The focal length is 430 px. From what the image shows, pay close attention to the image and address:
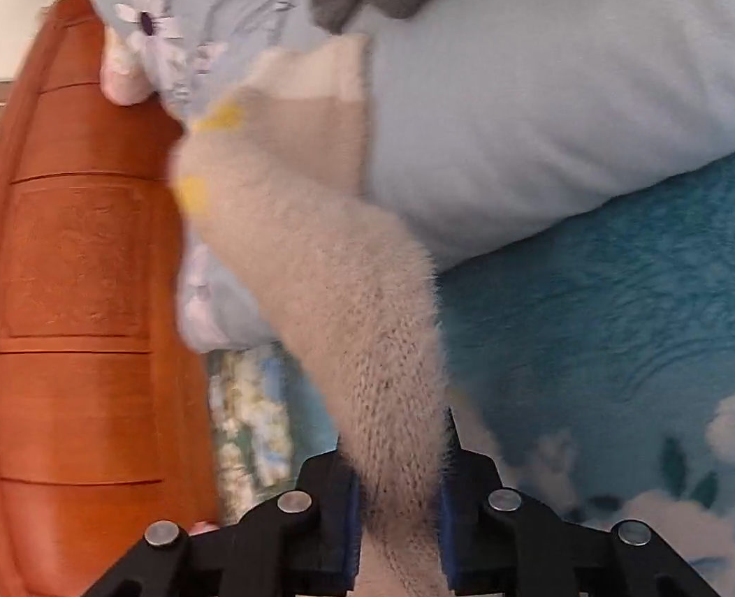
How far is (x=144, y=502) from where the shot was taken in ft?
2.385

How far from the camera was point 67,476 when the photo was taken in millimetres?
659

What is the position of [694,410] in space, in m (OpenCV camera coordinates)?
(0.108, 0.037, 0.108)

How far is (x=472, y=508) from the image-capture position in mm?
76

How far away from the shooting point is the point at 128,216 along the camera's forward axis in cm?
76.2

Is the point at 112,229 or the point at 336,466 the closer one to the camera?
the point at 336,466

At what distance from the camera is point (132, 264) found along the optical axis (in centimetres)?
76.1

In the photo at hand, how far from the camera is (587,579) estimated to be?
0.059 metres

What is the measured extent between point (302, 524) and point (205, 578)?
22mm

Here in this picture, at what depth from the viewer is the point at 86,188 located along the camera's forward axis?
72.3cm

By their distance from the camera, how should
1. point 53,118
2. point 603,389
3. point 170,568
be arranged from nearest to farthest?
1. point 170,568
2. point 603,389
3. point 53,118

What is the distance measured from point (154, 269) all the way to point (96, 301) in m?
0.138

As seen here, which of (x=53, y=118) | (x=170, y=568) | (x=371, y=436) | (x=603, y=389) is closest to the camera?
(x=170, y=568)

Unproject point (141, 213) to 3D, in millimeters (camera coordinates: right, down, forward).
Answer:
(-459, -174, 771)

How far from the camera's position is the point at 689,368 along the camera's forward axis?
111 millimetres

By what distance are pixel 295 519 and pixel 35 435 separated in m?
0.902

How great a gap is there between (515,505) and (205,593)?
2.44 inches

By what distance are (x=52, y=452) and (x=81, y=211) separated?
0.488 metres

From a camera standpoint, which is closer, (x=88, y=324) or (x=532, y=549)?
(x=532, y=549)

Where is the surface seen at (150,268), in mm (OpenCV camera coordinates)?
(-432, -61, 775)

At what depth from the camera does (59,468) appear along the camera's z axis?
2.147 feet

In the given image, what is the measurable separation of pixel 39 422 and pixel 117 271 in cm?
35.3

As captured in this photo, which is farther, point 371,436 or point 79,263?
point 79,263
